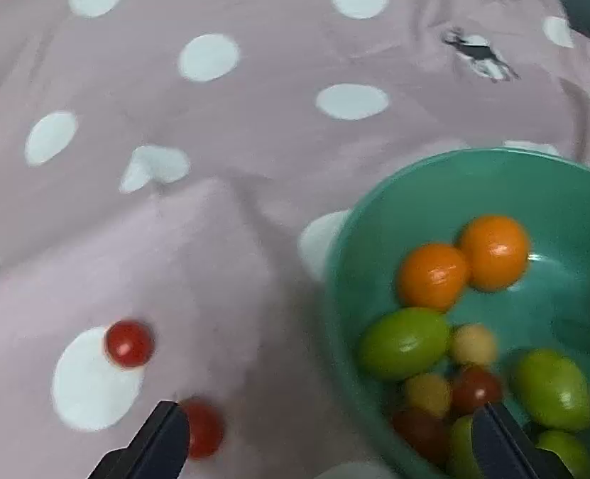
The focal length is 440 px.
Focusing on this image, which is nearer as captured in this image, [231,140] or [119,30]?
[231,140]

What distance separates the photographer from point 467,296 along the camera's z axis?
0.252m

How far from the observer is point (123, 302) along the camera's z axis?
27.8 cm

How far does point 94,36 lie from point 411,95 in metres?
0.375

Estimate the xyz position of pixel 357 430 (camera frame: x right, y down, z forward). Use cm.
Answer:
(2.7, 8.4, 17.9)

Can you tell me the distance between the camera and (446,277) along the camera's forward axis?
0.746ft

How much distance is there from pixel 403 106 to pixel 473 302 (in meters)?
0.228

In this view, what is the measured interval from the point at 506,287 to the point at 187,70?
0.409m

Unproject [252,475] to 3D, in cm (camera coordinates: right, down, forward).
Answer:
(-2.3, 11.6, 19.4)

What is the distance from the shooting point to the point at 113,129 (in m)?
0.423

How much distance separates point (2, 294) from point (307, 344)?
231mm

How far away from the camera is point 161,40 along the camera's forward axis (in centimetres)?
47.1

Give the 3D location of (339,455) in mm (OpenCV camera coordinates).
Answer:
(19, 97, 179)

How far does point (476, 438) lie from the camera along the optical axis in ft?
0.330

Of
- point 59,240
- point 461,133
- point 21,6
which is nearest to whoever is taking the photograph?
point 59,240

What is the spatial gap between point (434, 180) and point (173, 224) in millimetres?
174

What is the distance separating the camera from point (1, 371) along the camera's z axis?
25.1 centimetres

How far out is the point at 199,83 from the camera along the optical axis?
46.1 cm

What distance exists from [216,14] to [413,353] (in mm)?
461

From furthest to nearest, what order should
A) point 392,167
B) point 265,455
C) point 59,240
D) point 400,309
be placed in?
point 392,167, point 59,240, point 400,309, point 265,455

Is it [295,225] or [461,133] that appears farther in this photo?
[461,133]

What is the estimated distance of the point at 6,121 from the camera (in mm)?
433

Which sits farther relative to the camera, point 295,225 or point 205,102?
point 205,102
